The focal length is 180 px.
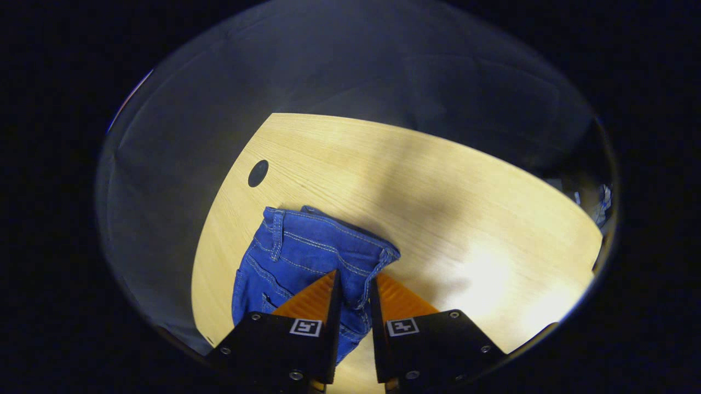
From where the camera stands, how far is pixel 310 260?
0.154m

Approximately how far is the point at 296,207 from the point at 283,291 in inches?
4.44

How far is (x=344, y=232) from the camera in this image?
150 millimetres

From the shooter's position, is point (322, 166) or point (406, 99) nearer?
point (322, 166)

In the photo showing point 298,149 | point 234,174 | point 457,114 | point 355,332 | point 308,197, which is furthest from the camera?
point 457,114

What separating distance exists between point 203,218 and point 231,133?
0.250 m

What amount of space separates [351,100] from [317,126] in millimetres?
218

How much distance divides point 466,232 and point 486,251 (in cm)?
2.8

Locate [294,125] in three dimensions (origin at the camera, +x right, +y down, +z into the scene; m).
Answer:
(-0.104, -0.159, 0.282)

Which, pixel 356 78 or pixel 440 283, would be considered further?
pixel 356 78

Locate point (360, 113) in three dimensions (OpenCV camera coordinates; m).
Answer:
(0.025, -0.274, 0.423)

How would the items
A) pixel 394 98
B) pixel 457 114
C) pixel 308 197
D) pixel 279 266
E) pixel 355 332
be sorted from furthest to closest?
1. pixel 457 114
2. pixel 394 98
3. pixel 308 197
4. pixel 279 266
5. pixel 355 332

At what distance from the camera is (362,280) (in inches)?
4.99

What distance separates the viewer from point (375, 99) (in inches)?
15.37

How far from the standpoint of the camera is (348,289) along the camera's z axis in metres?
0.126

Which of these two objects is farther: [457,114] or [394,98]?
[457,114]

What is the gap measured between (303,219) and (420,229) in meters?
0.108

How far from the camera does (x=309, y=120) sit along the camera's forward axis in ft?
0.882

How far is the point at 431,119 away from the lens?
466 mm

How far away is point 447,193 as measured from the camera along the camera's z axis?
139 mm

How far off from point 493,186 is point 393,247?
0.114 m

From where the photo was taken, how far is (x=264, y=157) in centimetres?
28.6

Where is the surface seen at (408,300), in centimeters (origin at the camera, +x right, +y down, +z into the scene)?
(3.6, 7.0, 8.9)
